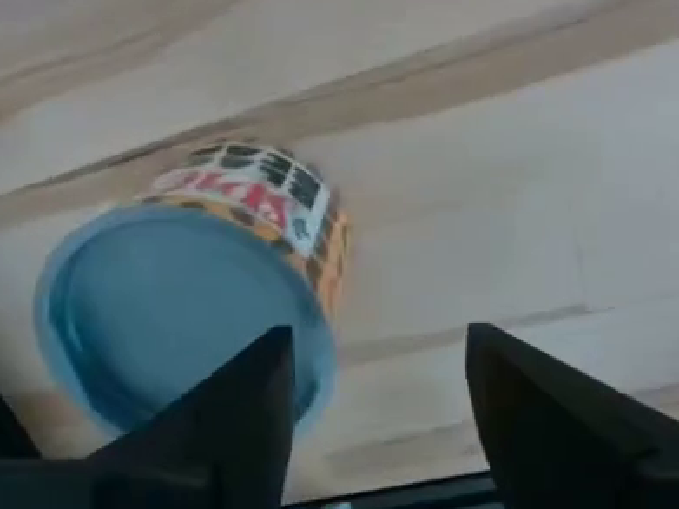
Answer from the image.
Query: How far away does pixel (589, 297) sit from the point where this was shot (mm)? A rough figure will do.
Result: 176 millimeters
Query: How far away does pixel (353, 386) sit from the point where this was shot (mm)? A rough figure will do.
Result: 198 millimeters
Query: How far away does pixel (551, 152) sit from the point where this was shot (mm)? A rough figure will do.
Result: 156 millimeters
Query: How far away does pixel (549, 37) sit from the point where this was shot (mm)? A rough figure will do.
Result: 143 millimeters
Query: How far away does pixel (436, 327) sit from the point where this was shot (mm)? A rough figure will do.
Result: 184 millimeters
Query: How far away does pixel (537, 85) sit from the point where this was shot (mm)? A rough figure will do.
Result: 149 millimeters
